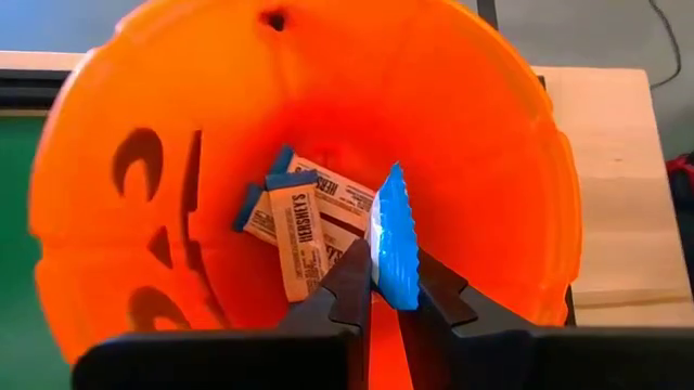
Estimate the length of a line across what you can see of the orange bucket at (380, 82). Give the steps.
True size ≈ 17.5 cm
Edges: (32, 187), (567, 146)
Size in pixels = √((567 − 32)² + (187 − 146)²) = 537 px
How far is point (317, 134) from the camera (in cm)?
23.2
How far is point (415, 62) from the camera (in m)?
0.158
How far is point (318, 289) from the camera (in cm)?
7.3
